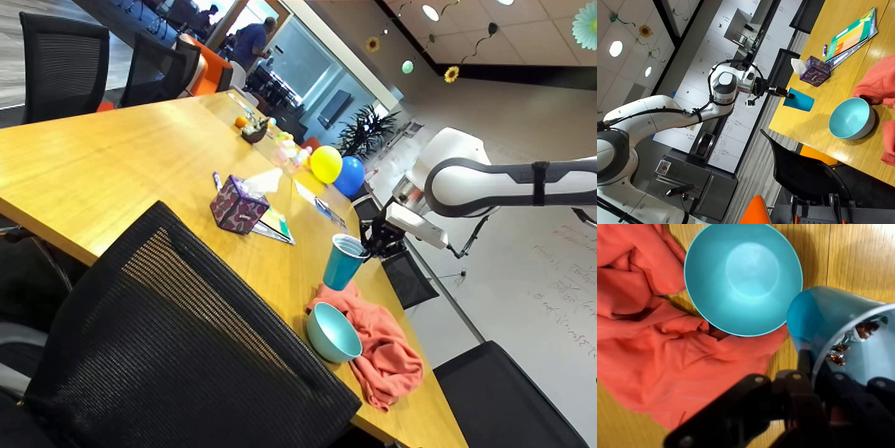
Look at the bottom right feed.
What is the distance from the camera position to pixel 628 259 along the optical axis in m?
0.421

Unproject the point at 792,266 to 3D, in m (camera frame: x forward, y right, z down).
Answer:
(0.350, 0.065, -0.097)

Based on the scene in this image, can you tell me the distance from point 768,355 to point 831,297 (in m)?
0.241

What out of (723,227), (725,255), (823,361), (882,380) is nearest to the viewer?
(882,380)

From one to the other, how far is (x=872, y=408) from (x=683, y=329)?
381 mm

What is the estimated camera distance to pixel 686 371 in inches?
16.19

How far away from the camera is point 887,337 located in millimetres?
199

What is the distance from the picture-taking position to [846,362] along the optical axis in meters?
0.217

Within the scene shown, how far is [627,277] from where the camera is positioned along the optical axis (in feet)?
1.343

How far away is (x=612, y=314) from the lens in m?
0.382

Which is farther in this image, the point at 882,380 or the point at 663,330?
the point at 663,330

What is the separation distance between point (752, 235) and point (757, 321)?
0.126 m

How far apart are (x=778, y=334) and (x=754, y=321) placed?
0.144ft

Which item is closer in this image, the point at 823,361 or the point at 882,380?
the point at 882,380

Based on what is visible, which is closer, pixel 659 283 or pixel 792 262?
pixel 792 262

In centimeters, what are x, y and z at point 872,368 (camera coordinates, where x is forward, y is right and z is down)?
(20.4, 10.6, 2.8)

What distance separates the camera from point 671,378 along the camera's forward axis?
428 millimetres

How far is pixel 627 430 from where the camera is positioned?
0.699 metres

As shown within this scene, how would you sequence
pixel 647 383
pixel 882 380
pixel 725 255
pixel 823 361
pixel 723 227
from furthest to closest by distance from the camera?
pixel 647 383, pixel 725 255, pixel 723 227, pixel 823 361, pixel 882 380

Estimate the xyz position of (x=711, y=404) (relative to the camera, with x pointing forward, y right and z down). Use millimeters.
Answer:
(105, -14, 29)

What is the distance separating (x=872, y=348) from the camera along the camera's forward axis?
0.683 ft

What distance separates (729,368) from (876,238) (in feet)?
0.939

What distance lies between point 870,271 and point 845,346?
0.201m
